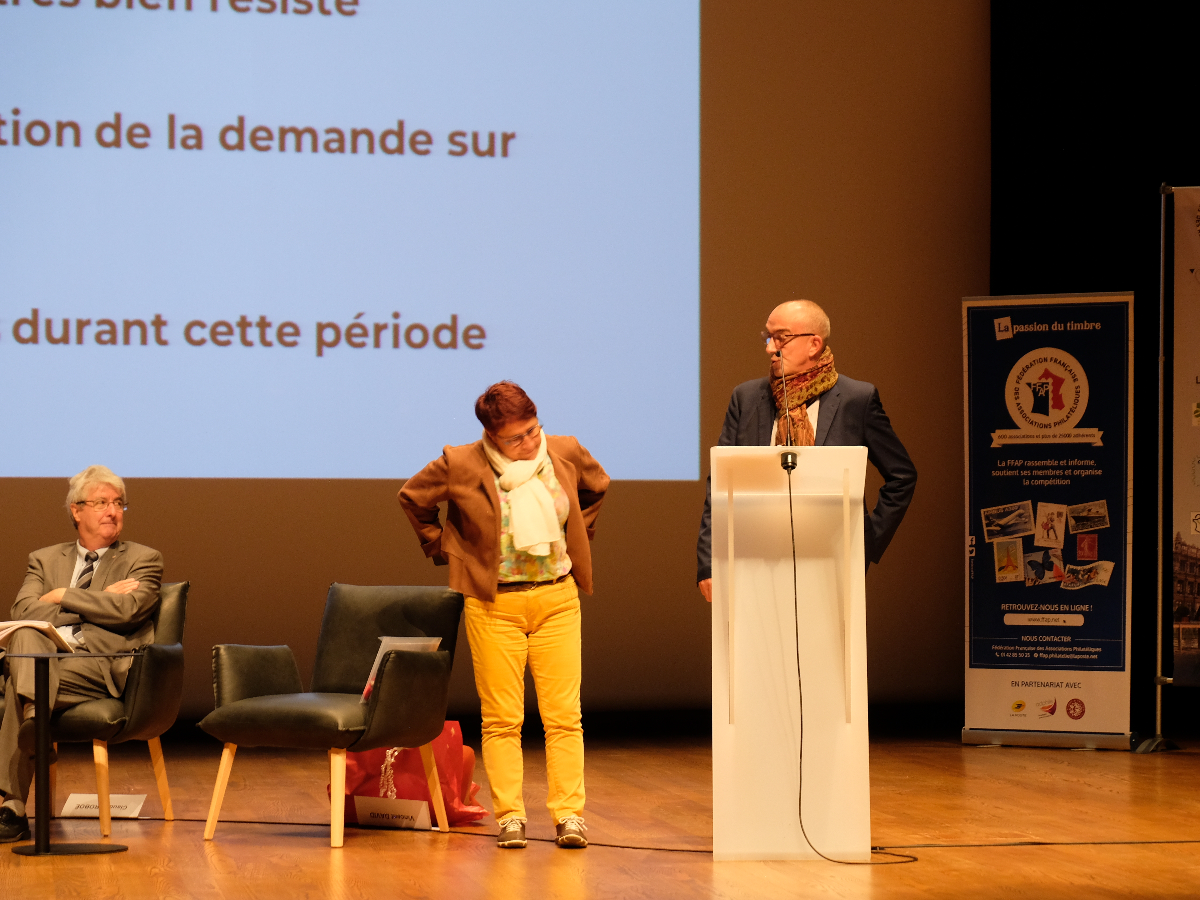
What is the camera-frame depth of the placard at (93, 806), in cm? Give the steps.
Edge pixels: (62, 806), (143, 806)
Actual size across the line of sight ≈ 28.4 cm
Apparent size = 143 − 62 = 81 px
Focal length ≈ 3290 px
Distance from the camera = focal length × actual size / apparent size = 3290 × 28.4 / 81 = 1153.5 cm
